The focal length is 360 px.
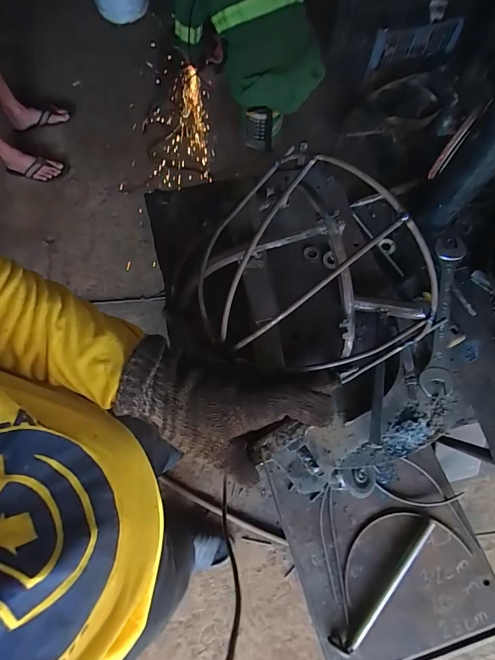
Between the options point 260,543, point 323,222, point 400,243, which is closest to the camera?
point 323,222

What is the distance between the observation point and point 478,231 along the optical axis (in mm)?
550

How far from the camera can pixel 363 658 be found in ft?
1.931

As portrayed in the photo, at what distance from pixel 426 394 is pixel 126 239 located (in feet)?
4.378

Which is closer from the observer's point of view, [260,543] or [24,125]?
[260,543]

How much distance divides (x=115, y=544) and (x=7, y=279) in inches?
8.51

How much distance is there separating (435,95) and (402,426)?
1479 millimetres

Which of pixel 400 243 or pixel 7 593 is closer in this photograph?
pixel 7 593

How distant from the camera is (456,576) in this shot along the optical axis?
24.58 inches

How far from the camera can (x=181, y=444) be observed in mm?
312

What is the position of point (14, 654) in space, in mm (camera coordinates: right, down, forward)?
(-119, 166, 185)

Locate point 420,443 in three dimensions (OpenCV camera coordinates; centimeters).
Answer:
(20.3, 13.4, 42.6)

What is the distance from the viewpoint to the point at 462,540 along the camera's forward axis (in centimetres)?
64.4

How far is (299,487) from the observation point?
389 millimetres

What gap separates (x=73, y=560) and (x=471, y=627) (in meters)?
0.702

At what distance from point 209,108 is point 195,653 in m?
1.930

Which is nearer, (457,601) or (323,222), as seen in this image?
(323,222)

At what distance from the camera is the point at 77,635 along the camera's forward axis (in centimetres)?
21.6

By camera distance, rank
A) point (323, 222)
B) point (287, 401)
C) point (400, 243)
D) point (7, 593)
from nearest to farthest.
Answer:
point (7, 593) → point (287, 401) → point (323, 222) → point (400, 243)

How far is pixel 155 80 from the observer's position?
1513mm

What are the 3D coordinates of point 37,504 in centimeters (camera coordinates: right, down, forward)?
(-12.8, 10.6, 22.0)

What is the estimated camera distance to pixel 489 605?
0.604 m

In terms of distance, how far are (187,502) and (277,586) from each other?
362 millimetres
